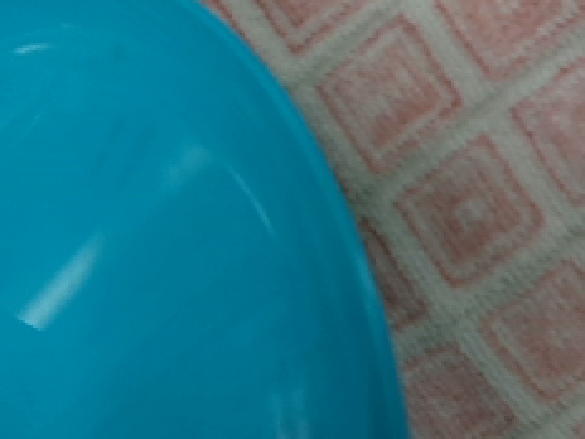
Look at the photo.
distance camera the spot seen at (132, 256)
[centimetres]
Answer:
12.8 cm
For this image, determine the depth of the spot at (248, 190). [centimetres]
Answer:
12.1 cm
depth from camera for the spot at (18, 97)
[centimetres]
Answer:
13.3 cm
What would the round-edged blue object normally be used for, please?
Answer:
Holding things, such as food
Give the depth of the cloth seen at (561, 129) relative to the camera. [centimetres]
Answer:
11.1 cm
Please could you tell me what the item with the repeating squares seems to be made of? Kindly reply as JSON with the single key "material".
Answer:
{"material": "fabric"}
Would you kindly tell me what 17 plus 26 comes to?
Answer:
43
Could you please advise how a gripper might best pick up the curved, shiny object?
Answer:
Grasp it gently by the rim
